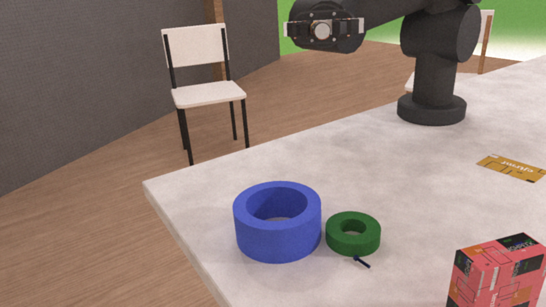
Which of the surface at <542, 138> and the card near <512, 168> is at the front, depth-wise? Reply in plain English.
That would be the card near <512, 168>.

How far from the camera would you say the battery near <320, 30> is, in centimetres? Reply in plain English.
It's roughly 47.3 cm from the lens.

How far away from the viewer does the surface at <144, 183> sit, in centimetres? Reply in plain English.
Roughly 62.6 cm from the viewpoint.

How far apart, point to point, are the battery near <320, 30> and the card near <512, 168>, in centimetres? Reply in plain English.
I'd say 38.2 cm.

